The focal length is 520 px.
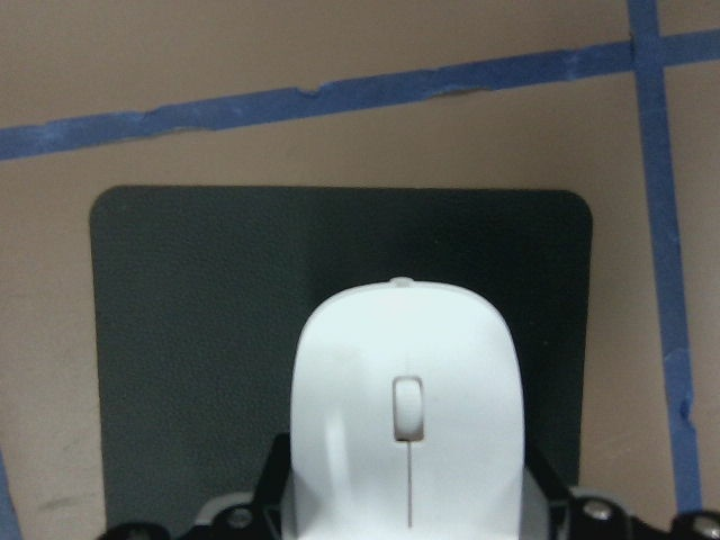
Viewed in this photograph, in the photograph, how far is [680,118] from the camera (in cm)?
18.0

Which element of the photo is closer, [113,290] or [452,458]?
[452,458]

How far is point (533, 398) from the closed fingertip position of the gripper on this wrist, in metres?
0.06

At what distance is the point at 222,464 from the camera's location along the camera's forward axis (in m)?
0.18

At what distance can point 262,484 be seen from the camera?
0.12 meters

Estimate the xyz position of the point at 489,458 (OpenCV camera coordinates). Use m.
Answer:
(0.031, 0.046, 0.129)

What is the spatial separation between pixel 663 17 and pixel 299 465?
0.18 metres

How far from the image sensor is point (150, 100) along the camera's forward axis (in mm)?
169

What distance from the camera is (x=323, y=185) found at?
0.17 metres

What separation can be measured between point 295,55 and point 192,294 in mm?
86

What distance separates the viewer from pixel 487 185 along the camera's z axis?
0.585 ft

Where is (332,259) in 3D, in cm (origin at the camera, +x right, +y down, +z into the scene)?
(-1.0, -0.4, 17.7)

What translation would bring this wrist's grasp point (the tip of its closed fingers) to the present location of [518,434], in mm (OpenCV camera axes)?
(27, -17, -31)

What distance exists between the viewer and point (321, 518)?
0.13 m

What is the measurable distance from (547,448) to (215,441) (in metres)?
0.12

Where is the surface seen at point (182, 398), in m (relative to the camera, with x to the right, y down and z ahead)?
(-0.061, 0.044, 0.178)

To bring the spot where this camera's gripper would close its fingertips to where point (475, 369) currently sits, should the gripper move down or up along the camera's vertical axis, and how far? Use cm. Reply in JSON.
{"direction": "up", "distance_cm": 3.3}

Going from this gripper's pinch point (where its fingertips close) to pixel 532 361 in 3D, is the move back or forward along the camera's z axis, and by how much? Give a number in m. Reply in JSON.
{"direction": "forward", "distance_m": 0.024}

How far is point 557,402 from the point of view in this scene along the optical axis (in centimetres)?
18.6

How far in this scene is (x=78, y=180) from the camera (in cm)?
17.0

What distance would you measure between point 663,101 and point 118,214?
0.19m

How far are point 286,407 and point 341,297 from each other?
0.228ft

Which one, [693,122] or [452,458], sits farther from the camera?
[693,122]

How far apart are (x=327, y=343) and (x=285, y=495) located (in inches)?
1.43

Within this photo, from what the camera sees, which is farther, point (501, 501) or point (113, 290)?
point (113, 290)
